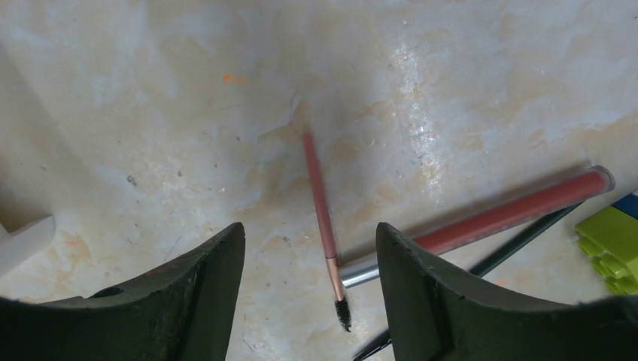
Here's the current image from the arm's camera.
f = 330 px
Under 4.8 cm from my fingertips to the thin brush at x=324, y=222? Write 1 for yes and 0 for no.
1
